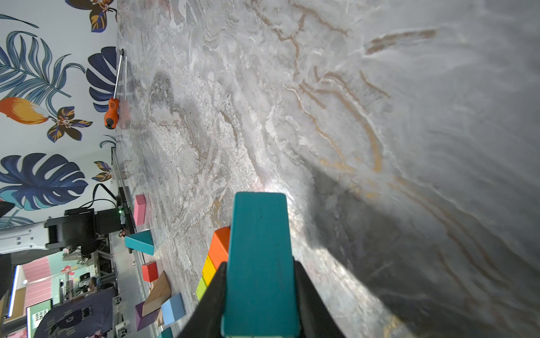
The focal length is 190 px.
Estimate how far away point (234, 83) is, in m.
0.151
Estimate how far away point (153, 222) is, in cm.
33.6
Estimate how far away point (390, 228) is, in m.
0.081
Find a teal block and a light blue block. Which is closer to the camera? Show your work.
Teal block: at (261, 311), depth ≈ 6.7 cm
Light blue block: at (173, 311), depth ≈ 26.1 cm
Compare the depths: 6.7 < 26.1
Answer: teal block
